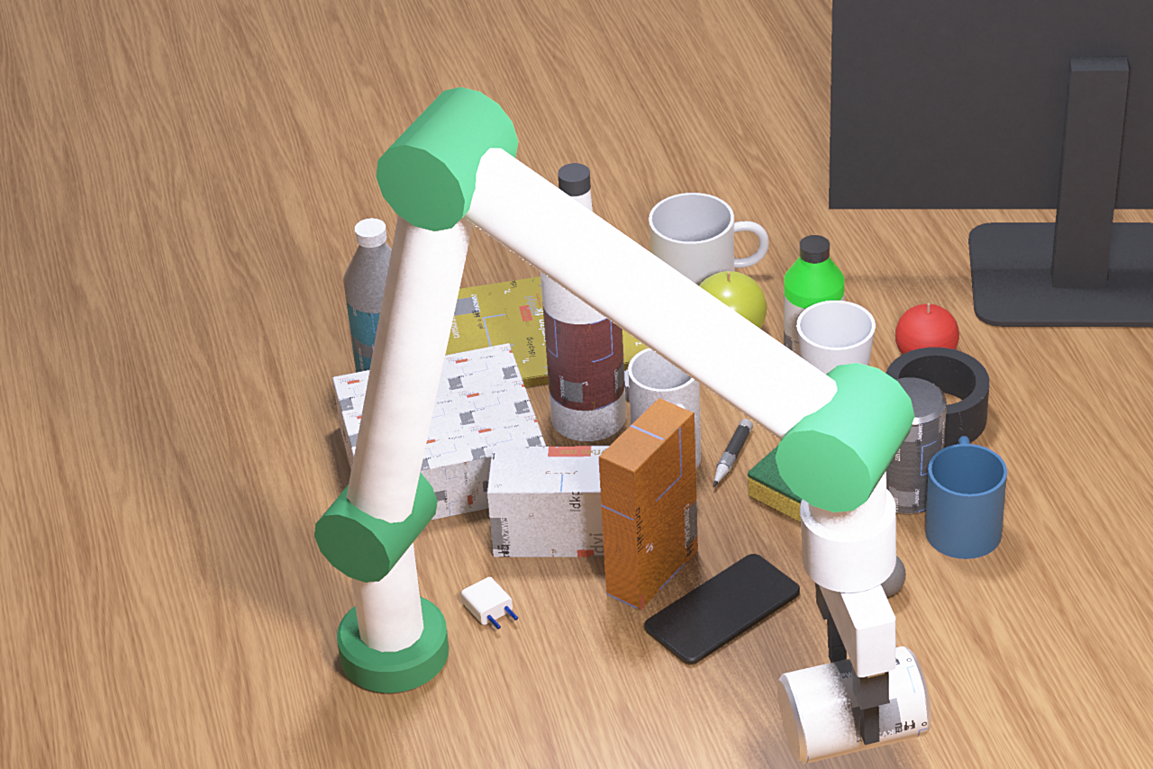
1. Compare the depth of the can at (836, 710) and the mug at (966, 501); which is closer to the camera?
the can
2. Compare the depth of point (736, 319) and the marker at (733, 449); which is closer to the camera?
point (736, 319)
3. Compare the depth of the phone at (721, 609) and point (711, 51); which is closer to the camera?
the phone at (721, 609)
